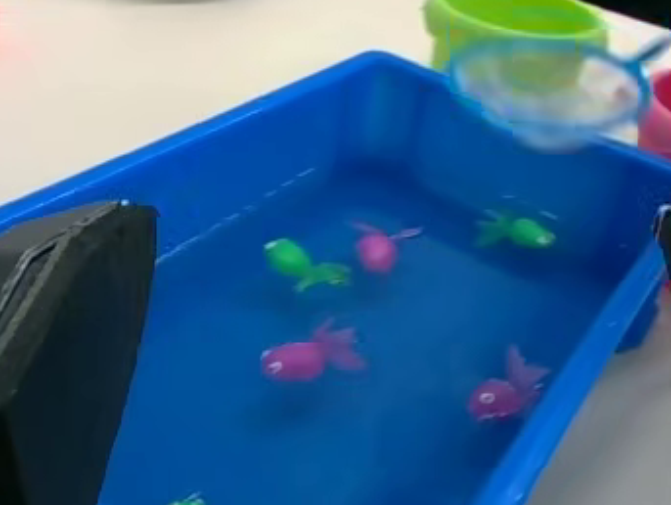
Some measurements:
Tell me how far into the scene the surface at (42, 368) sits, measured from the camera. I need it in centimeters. About 6.5 centimeters
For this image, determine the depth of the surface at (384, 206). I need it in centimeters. About 38.2 centimeters
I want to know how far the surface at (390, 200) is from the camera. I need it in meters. About 0.387 meters
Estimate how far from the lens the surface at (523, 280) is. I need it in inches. About 13.5 inches
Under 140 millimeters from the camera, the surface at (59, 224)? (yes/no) Yes
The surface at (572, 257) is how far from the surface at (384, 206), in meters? About 0.094 meters
